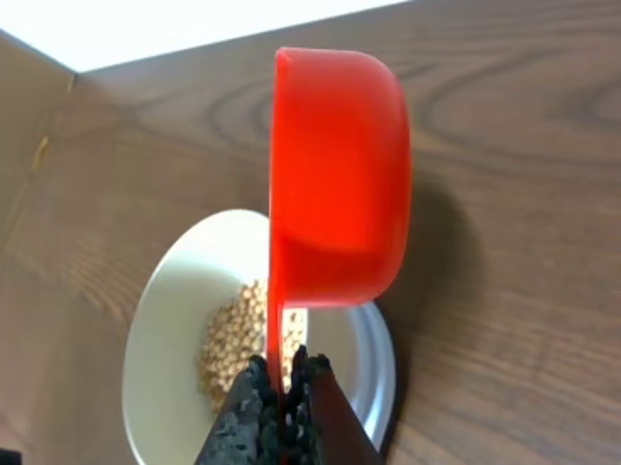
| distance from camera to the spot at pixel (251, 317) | 38.6 cm. |
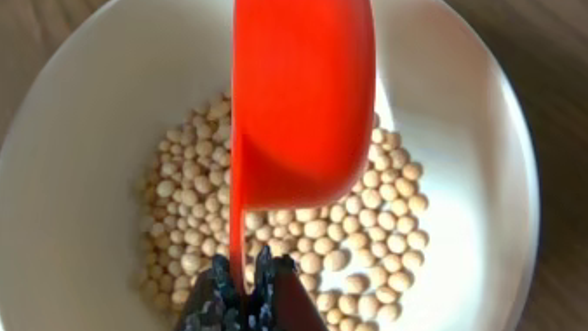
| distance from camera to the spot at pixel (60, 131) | 20.0 cm. |
